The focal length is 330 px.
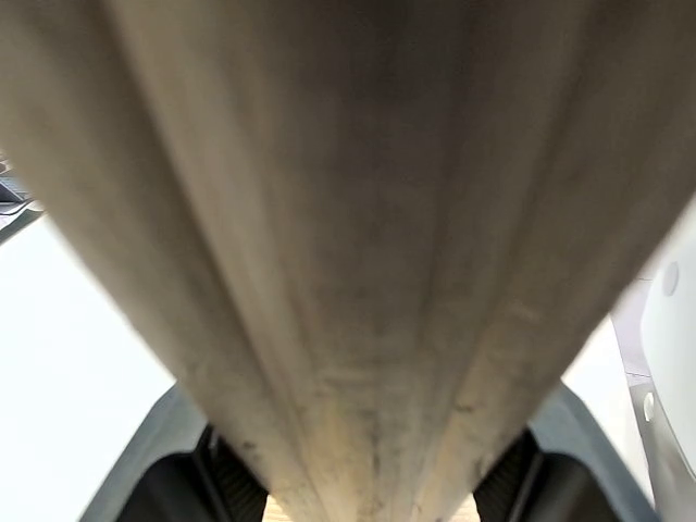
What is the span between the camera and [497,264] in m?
0.043

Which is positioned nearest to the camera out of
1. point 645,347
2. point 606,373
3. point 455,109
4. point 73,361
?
point 455,109

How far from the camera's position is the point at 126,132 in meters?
0.039

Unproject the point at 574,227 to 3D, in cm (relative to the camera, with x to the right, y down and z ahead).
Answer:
(2.6, -0.7, 4.0)

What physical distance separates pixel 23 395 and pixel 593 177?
462 millimetres

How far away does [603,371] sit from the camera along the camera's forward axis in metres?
0.260

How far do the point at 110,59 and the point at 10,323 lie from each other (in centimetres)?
54.5

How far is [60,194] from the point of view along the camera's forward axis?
41 mm

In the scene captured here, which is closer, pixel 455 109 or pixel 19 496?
pixel 455 109

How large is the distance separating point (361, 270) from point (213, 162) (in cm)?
2.2

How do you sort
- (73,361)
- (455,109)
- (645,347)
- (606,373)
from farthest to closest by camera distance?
(73,361), (606,373), (645,347), (455,109)

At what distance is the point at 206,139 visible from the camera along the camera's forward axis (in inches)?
1.55

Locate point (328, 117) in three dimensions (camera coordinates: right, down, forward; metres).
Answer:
(-0.003, -0.019, 0.038)

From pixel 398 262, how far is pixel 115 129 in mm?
37

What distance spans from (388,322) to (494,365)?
0.062 feet

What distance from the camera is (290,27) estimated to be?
0.121 feet

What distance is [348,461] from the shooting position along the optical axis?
6.1cm

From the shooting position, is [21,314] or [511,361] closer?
[511,361]

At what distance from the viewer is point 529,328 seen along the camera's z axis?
48 mm

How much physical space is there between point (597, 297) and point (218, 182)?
2.06 inches

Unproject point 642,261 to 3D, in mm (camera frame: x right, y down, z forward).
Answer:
(37, -3, 43)

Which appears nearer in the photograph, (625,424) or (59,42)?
(59,42)

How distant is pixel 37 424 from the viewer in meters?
0.287
